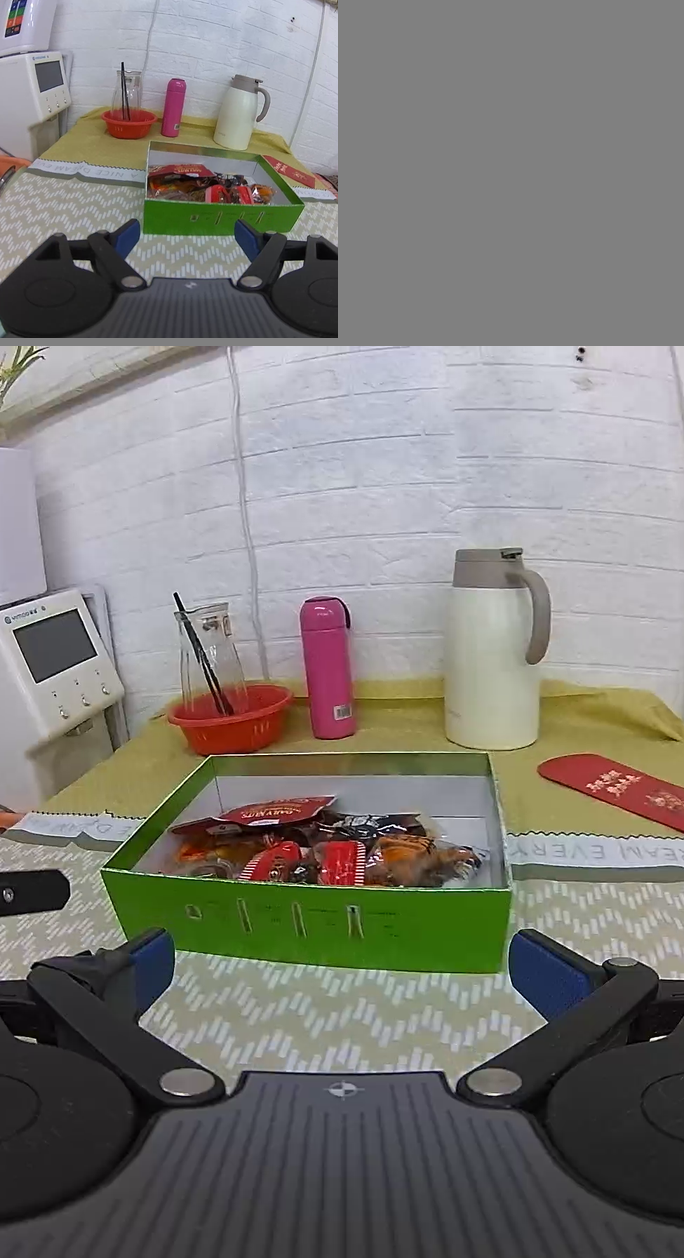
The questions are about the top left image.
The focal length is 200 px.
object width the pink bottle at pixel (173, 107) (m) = 0.062
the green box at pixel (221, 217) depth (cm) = 30.3
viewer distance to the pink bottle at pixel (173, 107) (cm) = 64.8
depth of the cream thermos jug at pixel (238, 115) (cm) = 65.4
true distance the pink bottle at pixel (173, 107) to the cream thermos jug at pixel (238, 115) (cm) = 21.6
